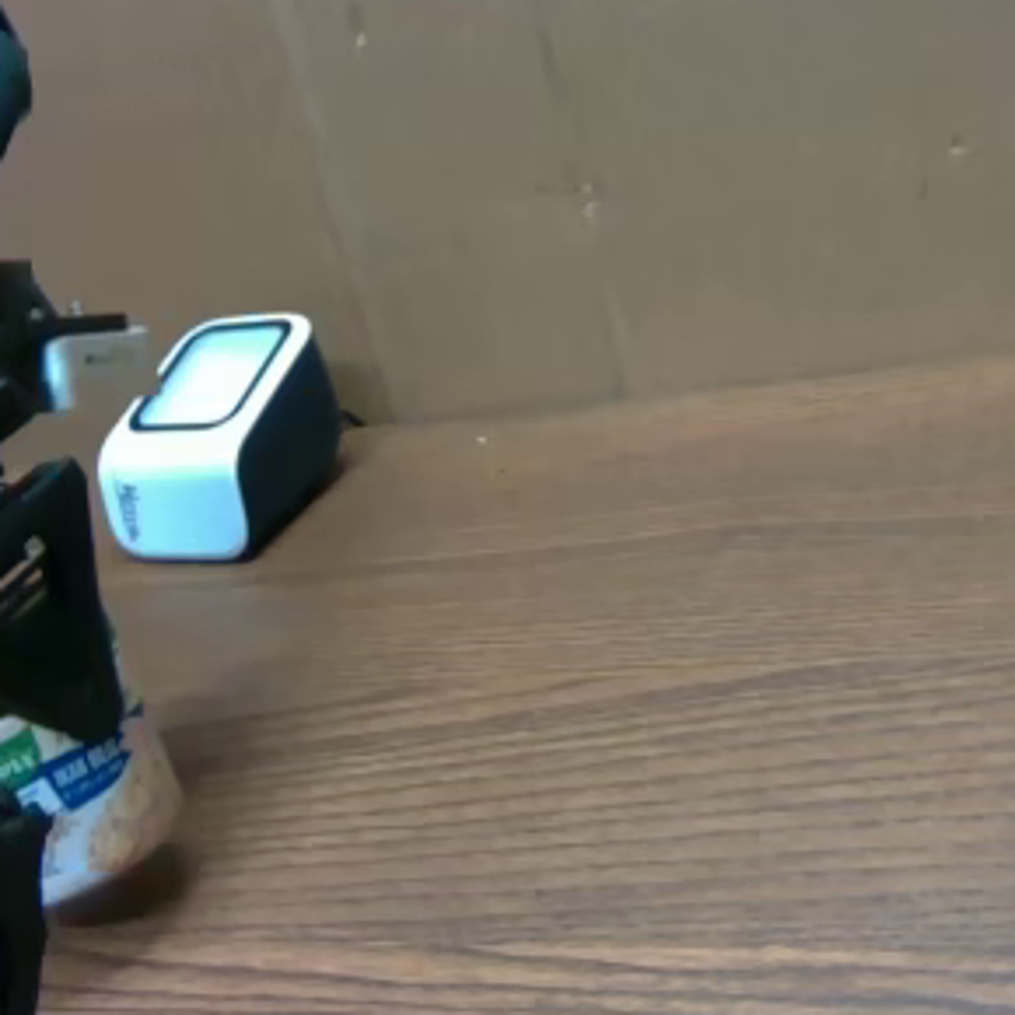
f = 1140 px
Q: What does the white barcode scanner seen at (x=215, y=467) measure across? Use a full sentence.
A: Edge to edge, the white barcode scanner seen at (x=215, y=467) spans 116 mm.
